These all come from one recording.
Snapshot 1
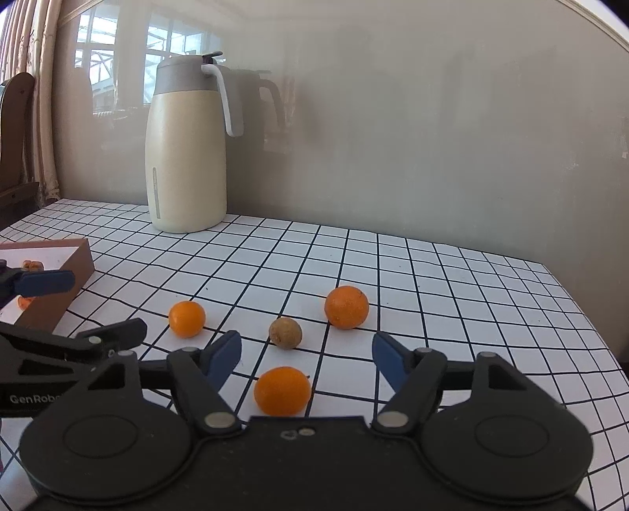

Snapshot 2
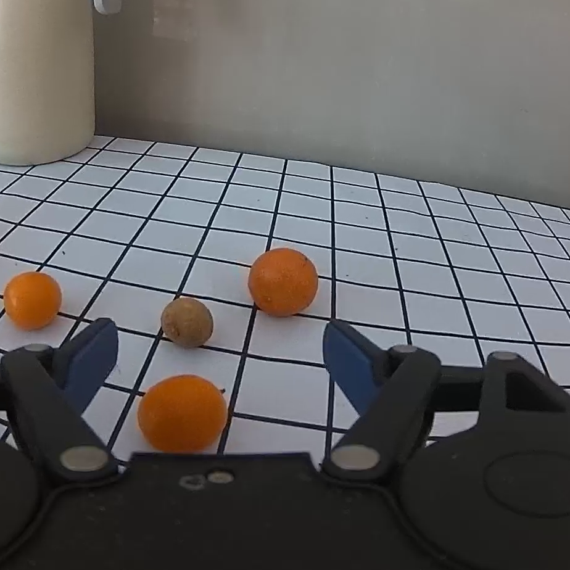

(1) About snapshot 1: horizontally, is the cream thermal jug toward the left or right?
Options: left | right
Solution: left
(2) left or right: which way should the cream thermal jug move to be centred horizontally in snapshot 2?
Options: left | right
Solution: right
